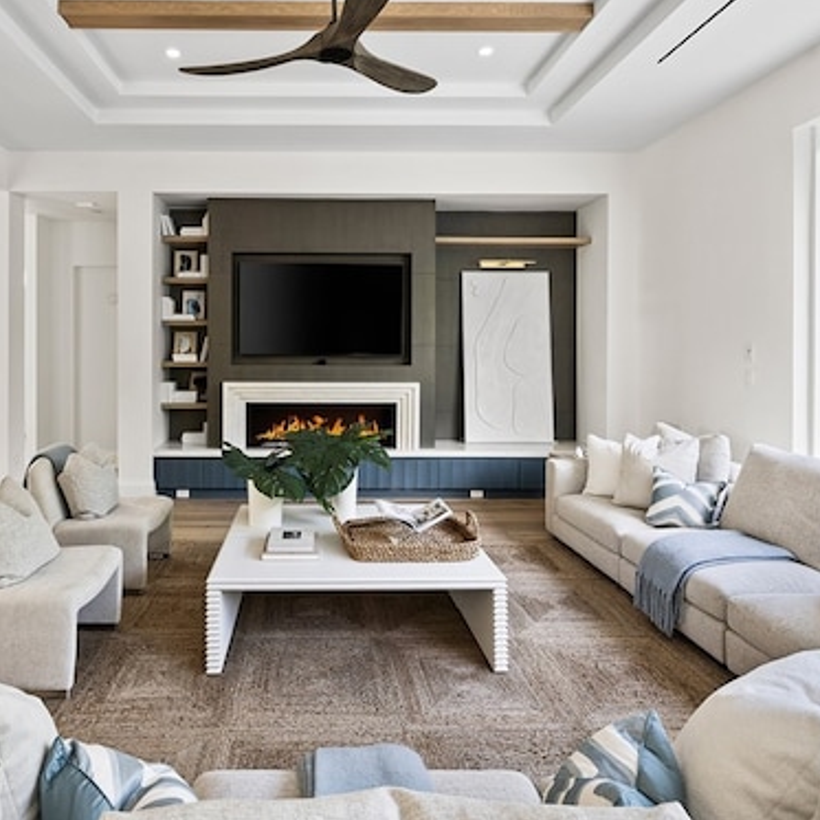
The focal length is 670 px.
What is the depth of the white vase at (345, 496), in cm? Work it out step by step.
Opposite edges: (354, 471), (351, 519)
Physical size ≈ 25.0 cm
Apparent size = √((354 - 351)² + (519 - 471)²) = 48 px
Distance = focal length × physical size / apparent size = 670 × 25.0 / 48 = 349.0 cm
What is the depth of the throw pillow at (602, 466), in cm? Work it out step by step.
Opposite edges: (604, 438), (597, 496)
Physical size ≈ 36.9 cm
Apparent size = √((604 - 597)² + (496 - 438)²) = 58 px
Distance = focal length × physical size / apparent size = 670 × 36.9 / 58 = 426.3 cm
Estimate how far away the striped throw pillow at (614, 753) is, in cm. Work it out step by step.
Opposite edges: (544, 792), (685, 791)
Physical size ≈ 22.5 cm
Apparent size = √((685 - 544)² + (792 - 791)²) = 141 px
Distance = focal length × physical size / apparent size = 670 × 22.5 / 141 = 106.9 cm
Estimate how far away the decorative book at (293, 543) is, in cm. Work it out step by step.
Opposite edges: (263, 546), (317, 546)
Physical size ≈ 23.7 cm
Apparent size = 317 - 263 = 54 px
Distance = focal length × physical size / apparent size = 670 × 23.7 / 54 = 294.1 cm
